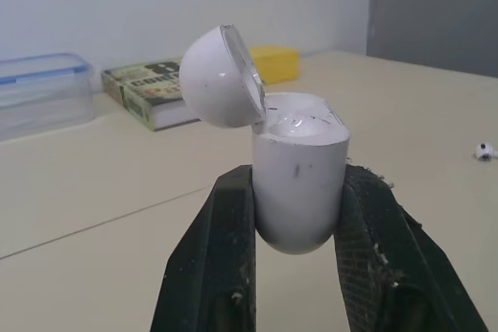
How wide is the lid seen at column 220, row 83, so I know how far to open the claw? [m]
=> 0.017 meters
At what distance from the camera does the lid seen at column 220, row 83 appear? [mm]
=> 71 millimeters
